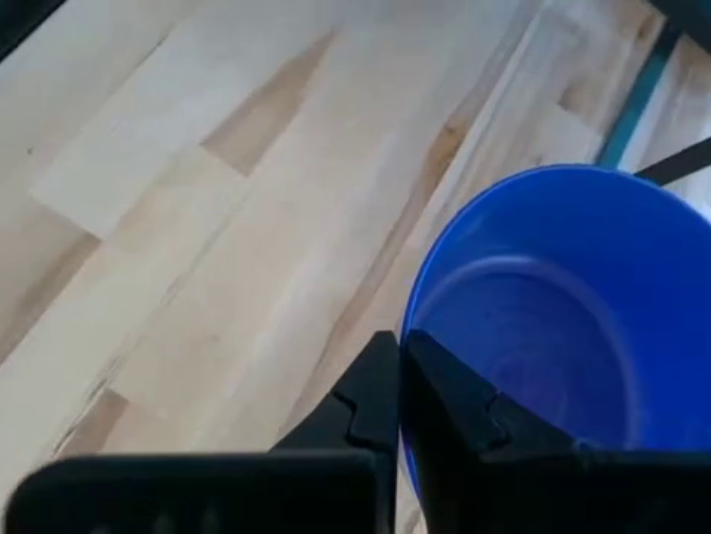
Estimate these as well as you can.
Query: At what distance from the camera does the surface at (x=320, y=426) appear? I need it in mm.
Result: I'd say 63 mm.
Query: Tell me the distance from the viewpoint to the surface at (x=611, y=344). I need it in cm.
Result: Approximately 15.7 cm.
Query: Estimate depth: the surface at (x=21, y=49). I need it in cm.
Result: Estimated at 24.5 cm.
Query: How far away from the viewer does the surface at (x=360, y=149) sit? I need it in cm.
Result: Maybe 28.3 cm.
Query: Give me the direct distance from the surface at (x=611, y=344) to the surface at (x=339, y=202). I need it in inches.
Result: Close to 6.4 in.
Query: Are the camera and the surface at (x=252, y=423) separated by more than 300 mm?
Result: no
